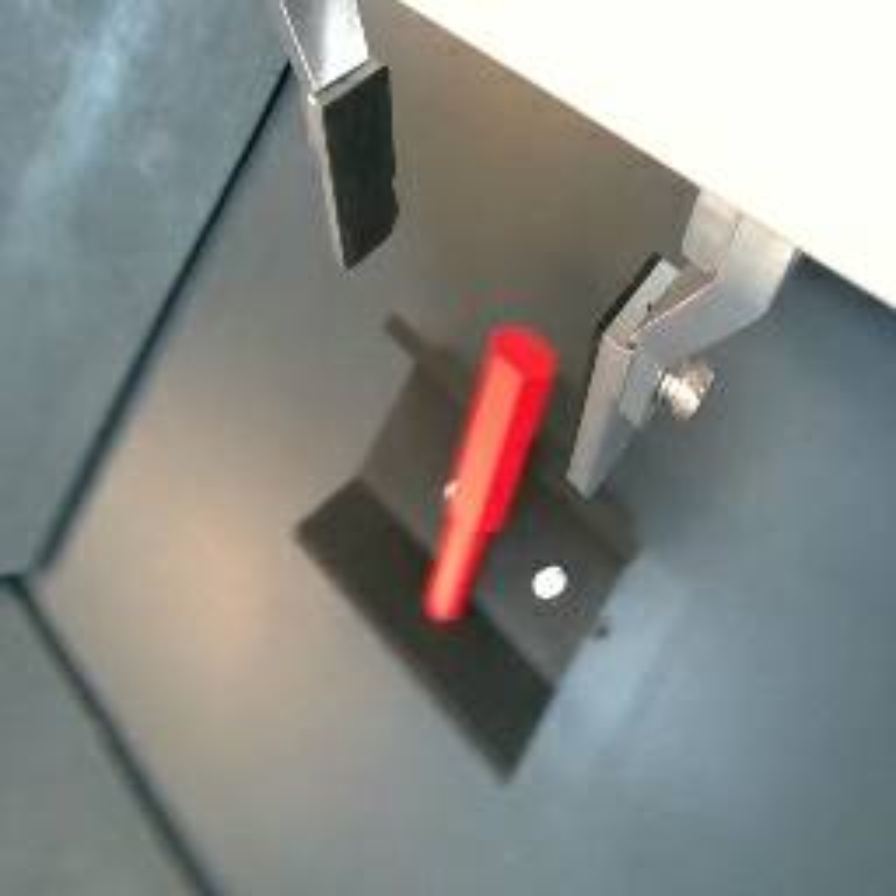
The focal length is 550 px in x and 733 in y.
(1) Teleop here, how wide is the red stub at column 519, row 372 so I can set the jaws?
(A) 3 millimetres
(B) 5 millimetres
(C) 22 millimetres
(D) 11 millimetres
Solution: C
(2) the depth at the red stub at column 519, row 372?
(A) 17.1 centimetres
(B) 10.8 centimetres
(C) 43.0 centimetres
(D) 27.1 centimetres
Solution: A
